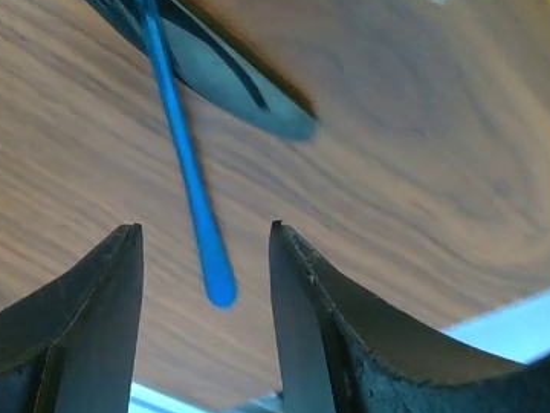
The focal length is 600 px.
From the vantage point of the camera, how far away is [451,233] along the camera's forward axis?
0.734 ft

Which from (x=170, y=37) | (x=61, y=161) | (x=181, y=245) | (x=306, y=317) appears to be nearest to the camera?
(x=306, y=317)

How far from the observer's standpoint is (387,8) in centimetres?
14.7

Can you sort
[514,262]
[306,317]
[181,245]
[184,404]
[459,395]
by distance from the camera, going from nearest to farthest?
[459,395] → [306,317] → [181,245] → [514,262] → [184,404]

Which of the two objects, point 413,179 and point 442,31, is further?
point 413,179

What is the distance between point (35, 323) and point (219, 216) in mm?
125

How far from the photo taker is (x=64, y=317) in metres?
0.084

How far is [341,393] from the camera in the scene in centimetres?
7.0

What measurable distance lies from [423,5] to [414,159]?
0.184 ft

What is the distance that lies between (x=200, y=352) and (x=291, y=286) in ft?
0.615

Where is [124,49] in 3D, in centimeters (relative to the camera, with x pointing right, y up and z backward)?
(-3.9, 4.0, -14.9)

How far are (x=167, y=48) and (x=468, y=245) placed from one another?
139 mm

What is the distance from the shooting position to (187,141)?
0.173 metres

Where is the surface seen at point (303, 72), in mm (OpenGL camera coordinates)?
(7, 36, -160)

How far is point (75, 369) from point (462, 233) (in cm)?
17.6

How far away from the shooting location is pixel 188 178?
0.186m

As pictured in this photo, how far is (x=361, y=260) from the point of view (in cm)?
23.3

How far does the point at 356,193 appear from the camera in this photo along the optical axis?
7.92 inches

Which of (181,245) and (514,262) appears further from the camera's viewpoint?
(514,262)

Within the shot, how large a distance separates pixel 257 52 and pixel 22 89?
65 millimetres

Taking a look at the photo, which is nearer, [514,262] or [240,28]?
[240,28]

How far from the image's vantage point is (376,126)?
0.584 ft

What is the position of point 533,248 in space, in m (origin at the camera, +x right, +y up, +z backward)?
(0.095, -0.015, -0.235)
